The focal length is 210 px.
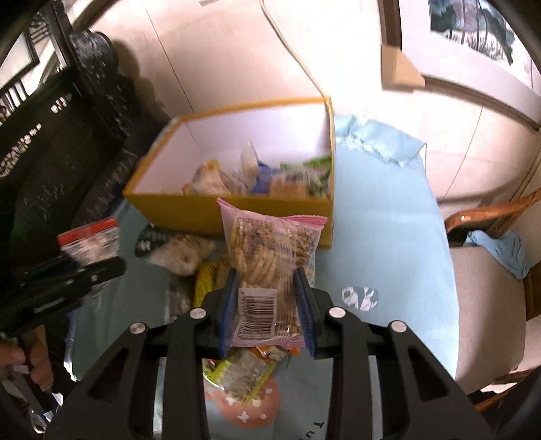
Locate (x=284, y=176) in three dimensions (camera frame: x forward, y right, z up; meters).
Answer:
(0.278, 0.022, 0.061)

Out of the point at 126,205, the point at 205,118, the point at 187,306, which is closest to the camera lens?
the point at 187,306

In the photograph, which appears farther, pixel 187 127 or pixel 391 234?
pixel 187 127

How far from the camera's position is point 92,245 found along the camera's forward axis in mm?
141

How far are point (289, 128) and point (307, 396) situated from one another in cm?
43.8

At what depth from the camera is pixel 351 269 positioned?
265mm

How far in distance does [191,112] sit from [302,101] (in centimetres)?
32.6

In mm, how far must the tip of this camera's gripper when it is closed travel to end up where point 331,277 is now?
166

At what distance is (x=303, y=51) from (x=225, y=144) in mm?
276

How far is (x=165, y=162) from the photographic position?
379mm

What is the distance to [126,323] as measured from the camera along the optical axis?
0.284m

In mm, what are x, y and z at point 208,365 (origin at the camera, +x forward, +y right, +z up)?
(215, -78, -185)

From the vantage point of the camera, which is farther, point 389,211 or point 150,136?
point 150,136

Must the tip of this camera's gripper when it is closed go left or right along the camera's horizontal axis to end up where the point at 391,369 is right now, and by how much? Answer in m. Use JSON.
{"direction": "right", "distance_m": 0.041}

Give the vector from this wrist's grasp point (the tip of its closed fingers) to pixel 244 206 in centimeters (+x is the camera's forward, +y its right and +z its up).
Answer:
(10.2, -2.7, 5.4)

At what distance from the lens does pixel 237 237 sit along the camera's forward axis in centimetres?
12.6

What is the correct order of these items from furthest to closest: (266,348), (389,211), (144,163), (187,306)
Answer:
(144,163) → (389,211) → (187,306) → (266,348)

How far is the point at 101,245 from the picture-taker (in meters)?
0.148

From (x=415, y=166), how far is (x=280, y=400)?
453mm

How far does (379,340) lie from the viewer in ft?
0.206

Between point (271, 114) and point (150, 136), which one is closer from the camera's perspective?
point (271, 114)

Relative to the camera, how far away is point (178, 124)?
1.299 ft

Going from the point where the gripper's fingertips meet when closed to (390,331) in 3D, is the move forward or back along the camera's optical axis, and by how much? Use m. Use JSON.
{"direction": "back", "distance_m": 0.068}

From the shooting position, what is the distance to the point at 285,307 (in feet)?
0.395

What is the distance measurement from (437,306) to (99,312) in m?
0.597

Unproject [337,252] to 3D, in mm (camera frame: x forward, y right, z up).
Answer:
(284, 98, -43)

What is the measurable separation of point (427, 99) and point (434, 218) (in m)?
0.306
